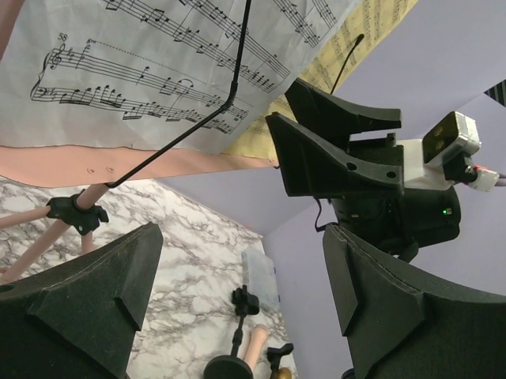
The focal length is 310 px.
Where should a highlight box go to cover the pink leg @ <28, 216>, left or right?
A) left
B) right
A
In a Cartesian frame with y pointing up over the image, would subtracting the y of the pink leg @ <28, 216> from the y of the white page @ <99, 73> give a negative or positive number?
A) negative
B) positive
B
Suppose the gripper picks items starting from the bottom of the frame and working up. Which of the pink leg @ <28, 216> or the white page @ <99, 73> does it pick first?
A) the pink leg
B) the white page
A
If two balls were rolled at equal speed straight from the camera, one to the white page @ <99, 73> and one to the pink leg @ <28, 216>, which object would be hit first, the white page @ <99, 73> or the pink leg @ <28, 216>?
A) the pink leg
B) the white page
B
